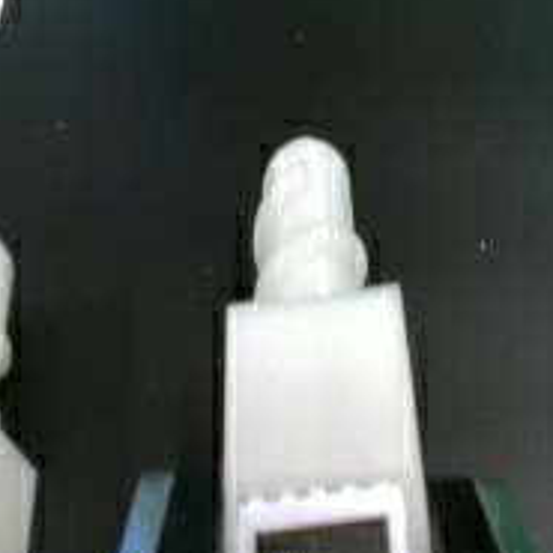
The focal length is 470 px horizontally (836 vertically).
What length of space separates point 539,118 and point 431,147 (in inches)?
1.15

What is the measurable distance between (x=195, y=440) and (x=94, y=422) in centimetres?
2.5

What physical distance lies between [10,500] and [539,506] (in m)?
0.109

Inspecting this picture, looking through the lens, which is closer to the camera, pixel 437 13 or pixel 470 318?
pixel 470 318

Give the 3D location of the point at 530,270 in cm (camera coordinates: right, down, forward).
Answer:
(6.1, -0.1, 11.3)

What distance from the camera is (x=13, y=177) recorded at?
140mm

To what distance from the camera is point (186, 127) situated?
5.47 inches

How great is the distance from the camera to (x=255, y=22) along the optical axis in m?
0.150

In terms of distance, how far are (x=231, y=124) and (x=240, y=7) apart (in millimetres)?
28

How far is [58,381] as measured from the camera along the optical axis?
0.385 feet

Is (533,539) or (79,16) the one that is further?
(79,16)

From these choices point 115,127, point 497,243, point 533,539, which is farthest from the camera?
point 115,127

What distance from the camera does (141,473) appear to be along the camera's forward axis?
108mm

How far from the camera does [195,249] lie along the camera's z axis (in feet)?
0.410

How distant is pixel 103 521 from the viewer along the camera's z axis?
0.106 m

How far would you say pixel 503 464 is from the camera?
0.099m

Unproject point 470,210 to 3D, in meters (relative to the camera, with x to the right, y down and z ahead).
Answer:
(0.050, -0.009, 0.120)

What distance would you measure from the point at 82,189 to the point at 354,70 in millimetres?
81

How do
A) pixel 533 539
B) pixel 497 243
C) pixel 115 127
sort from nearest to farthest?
pixel 533 539 < pixel 497 243 < pixel 115 127

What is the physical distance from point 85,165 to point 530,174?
0.122 meters

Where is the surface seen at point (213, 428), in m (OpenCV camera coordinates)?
(-0.014, 0.020, 0.109)

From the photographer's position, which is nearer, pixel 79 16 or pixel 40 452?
pixel 40 452

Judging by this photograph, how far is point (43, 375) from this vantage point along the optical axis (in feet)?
0.388
